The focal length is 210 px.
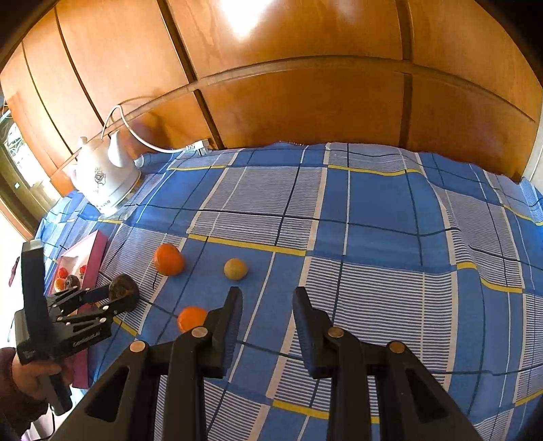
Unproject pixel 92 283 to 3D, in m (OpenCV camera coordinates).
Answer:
(-0.299, 0.080, 0.258)

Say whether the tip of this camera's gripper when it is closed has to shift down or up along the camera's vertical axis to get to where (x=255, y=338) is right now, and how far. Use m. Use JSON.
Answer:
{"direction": "down", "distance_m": 0.060}

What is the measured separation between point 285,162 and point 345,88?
0.558 feet

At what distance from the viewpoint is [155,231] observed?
303 millimetres

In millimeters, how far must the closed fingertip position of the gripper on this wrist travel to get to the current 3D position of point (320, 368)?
68

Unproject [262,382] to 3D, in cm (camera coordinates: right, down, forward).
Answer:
(-0.4, 13.0, 15.3)

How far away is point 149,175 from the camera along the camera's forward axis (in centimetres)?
44.0

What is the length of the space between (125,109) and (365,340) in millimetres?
660

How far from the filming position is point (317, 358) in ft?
0.224

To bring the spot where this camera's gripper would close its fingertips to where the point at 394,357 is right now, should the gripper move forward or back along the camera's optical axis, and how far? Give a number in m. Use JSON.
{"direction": "back", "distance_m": 0.070}

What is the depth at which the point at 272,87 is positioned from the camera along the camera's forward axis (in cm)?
29.6

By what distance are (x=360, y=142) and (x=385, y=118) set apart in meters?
0.070

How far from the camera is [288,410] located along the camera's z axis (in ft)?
0.432

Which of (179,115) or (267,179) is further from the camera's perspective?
(179,115)

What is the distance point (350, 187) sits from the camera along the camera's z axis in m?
0.266

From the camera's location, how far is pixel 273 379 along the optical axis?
15.4cm

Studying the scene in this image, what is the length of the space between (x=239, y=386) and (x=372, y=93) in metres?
0.434

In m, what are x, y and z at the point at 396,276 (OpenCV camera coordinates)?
(0.134, 0.041, 0.183)

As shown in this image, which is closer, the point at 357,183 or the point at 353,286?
the point at 353,286

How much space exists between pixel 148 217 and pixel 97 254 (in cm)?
12.9

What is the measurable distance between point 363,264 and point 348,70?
296 mm

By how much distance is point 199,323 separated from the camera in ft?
0.575

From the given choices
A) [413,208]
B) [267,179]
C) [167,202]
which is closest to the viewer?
[413,208]

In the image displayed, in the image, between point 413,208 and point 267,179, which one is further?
point 267,179

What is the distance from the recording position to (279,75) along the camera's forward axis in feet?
0.904

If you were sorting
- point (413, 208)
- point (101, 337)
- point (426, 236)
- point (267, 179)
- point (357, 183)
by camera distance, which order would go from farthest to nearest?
point (267, 179) > point (357, 183) > point (413, 208) > point (426, 236) > point (101, 337)

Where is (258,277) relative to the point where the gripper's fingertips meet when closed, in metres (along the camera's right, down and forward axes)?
(-0.010, 0.008, 0.092)
